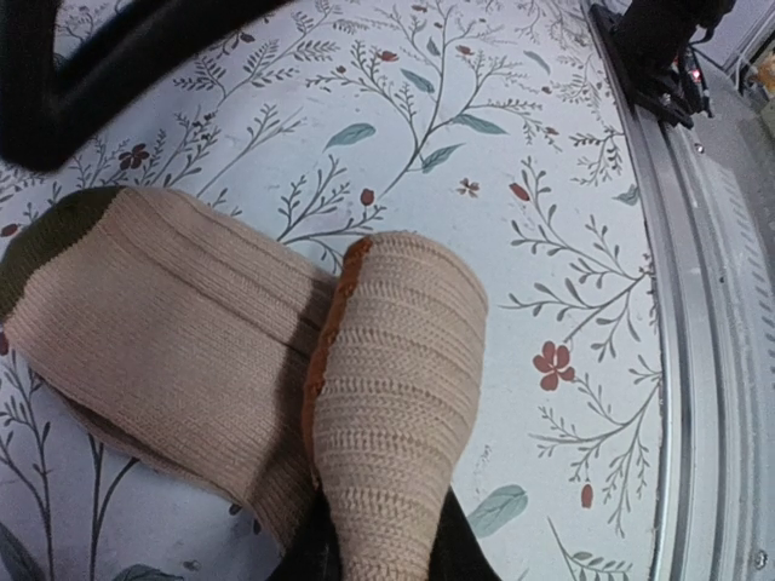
(1) Placing cropped thumbnails of the brown sock near (x=171, y=320) and the beige knit roll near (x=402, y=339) side by side in their original left-to-right order, which would be at the right end, the beige knit roll or the brown sock near (x=171, y=320)?
Solution: the beige knit roll
(2) If a robot asked for the item further left, in the camera's view, chose wrongly, which did it take, the beige knit roll or the brown sock near (x=171, y=320)?
Solution: the beige knit roll
